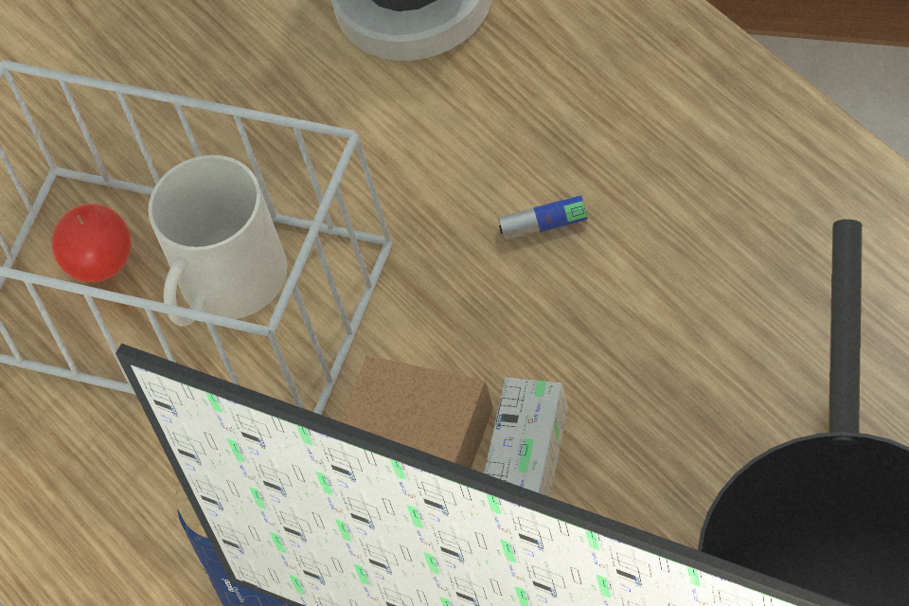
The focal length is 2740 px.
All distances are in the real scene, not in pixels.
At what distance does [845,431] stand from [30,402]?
67.7cm

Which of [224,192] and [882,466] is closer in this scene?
[882,466]

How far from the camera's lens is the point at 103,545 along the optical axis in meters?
2.151

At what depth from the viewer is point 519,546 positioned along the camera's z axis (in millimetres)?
1674

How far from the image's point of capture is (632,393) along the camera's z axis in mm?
2151

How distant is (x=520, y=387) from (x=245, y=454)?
16.17 inches

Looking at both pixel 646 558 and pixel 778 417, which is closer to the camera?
pixel 646 558

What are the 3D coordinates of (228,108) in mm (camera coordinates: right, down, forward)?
(-178, -153, 2159)

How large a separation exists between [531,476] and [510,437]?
0.038 metres

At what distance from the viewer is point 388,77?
235.3cm

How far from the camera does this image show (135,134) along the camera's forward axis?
7.359ft

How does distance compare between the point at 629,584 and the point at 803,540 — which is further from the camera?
the point at 803,540

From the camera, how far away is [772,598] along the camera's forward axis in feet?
5.138

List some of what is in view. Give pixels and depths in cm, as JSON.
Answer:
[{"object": "mug", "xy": [210, 217], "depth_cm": 227.2}]

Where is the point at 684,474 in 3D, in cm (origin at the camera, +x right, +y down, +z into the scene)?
(17.6, 13.2, 210.5)

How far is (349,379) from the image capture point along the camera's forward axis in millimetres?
2198

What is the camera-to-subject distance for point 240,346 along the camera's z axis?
7.319 feet

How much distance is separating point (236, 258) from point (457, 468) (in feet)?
1.941
